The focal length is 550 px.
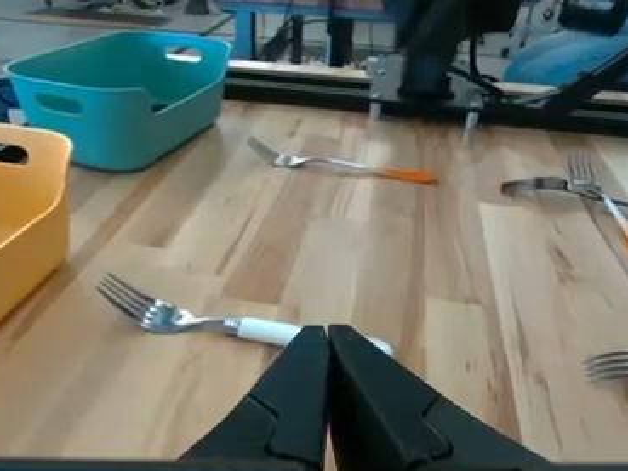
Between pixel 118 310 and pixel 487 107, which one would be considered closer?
pixel 118 310

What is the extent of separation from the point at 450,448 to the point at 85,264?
0.345 meters

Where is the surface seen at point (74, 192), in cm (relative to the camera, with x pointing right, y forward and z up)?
(-19.9, 44.7, 3.5)

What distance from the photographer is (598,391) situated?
0.292 meters

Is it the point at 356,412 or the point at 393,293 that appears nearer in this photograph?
the point at 356,412

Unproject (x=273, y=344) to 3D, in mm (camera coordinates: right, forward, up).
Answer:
(-23, 306, -61)

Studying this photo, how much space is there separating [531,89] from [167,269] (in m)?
0.544

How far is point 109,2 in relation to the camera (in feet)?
17.037

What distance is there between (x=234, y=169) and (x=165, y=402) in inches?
10.97

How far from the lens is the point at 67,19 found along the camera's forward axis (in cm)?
467.2

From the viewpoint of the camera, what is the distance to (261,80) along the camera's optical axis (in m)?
0.699

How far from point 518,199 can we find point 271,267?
23.5cm

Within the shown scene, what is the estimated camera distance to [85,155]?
469 mm

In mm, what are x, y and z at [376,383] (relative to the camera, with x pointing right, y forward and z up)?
(9, 78, -21)

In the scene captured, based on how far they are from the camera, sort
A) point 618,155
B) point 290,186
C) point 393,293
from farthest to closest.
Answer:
point 618,155 > point 290,186 > point 393,293

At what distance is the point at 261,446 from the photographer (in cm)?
5.9

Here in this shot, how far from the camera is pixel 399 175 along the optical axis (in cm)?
50.6

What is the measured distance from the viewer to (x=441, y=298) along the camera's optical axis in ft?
1.159

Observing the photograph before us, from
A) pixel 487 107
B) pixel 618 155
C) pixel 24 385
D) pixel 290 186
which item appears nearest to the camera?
pixel 24 385

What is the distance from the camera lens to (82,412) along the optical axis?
0.841 feet

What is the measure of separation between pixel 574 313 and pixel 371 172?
0.731ft

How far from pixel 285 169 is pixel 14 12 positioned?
527.9cm

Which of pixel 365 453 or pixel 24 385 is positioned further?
pixel 24 385
